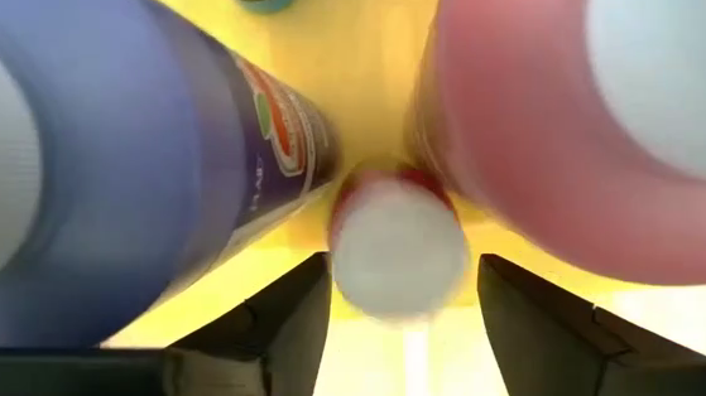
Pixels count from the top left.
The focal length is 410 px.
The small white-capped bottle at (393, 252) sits 9.0 cm from the camera.
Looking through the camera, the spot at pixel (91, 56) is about 5.0 cm away.
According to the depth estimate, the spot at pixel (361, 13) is 17.3 cm from the camera.
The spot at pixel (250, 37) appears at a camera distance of 17.8 cm.
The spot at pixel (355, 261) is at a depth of 9.0 cm.
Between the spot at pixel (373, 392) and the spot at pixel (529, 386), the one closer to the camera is the spot at pixel (529, 386).
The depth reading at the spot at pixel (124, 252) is 5.2 cm.
